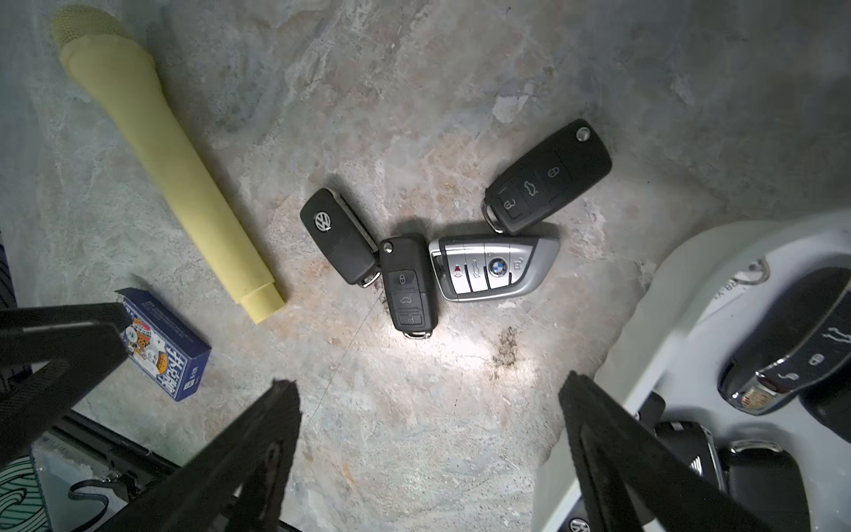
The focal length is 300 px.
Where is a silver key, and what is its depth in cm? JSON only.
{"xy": [493, 267], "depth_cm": 18.3}
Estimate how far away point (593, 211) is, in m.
0.176
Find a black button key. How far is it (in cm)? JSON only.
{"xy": [408, 284], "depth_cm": 19.8}
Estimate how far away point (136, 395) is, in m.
0.310
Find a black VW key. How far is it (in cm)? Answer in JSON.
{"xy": [337, 236], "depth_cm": 20.5}
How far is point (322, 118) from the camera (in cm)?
21.3
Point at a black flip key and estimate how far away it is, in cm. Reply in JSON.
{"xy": [548, 178], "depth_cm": 16.3}
